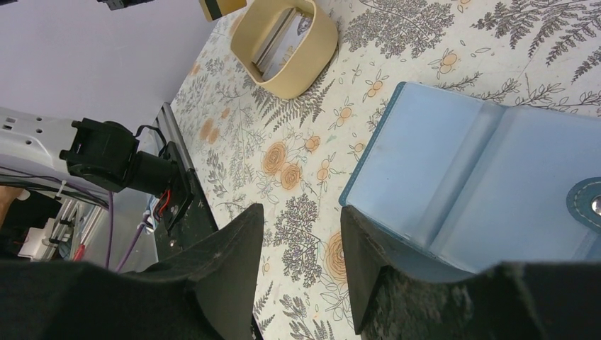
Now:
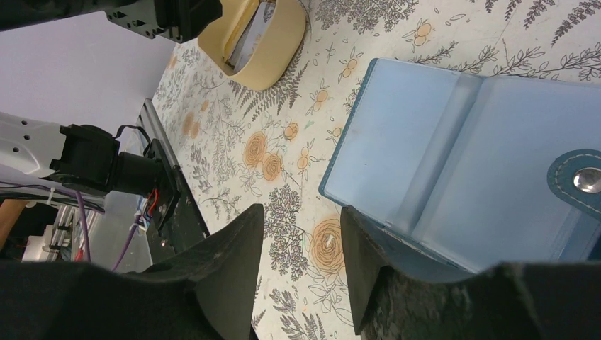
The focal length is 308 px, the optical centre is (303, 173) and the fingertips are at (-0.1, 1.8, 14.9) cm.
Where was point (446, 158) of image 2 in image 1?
[467, 179]
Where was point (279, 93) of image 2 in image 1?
[303, 107]
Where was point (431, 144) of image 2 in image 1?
[452, 164]
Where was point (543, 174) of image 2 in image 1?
[563, 198]
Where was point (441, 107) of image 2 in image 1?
[464, 131]
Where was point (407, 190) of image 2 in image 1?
[427, 207]
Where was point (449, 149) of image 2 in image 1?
[470, 171]
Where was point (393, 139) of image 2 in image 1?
[416, 158]
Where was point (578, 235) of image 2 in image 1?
[593, 256]
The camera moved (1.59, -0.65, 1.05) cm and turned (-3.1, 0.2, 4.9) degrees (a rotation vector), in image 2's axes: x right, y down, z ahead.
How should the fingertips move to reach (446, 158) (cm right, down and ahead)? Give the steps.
Match in image 1: (467, 179)
Lens distortion: small
With the camera's turn undone = (467, 179) rotated by (3.1, -0.2, -4.9) degrees = (465, 148)
Disparity in x = 465 - 446 = 19 px
Pixels from centre = 465 - 303 = 162 px
Depth = (focal length · move right - pixels from centre · move ahead) / disparity = (308 · 1.59 - 162 · 1.05) / 19 = (489.72 - 170.1) / 19 = 319.62 / 19 = 16.8 cm
Right of the camera = (x - centre x) · depth / focal length = (446 - 303) · 16.8 / 308 = 7.8 cm
Down from the camera = (y - centre y) · depth / focal length = (158 - 173) · 16.8 / 308 = -0.8 cm
From the fingertips = (right, down, depth) - fingertips = (7.8, -0.8, 16.8) - (-0.1, 1.8, 14.9) = (7.9, -2.6, 1.9) cm
Between the fingers? no
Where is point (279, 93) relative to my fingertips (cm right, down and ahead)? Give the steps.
Match in image 1: (303, 107)
Lens distortion: small
With the camera's turn undone = (303, 107) rotated by (3.1, -0.2, -4.9) degrees = (295, 90)
Disparity in x = 295 - 279 = 16 px
Pixels from centre = 295 - 303 = -8 px
Depth = (focal length · move right - pixels from centre · move ahead) / disparity = (308 · 1.59 - (-8) · 1.05) / 16 = (489.72 - (-8.4)) / 16 = 498.12 / 16 = 31.1 cm
Right of the camera = (x - centre x) · depth / focal length = (279 - 303) · 31.1 / 308 = -2.4 cm
Down from the camera = (y - centre y) · depth / focal length = (93 - 173) · 31.1 / 308 = -8.1 cm
From the fingertips = (right, down, depth) - fingertips = (-2.4, -8.1, 31.1) - (-0.1, 1.8, 14.9) = (-2.3, -9.9, 16.2) cm
Between the fingers? no
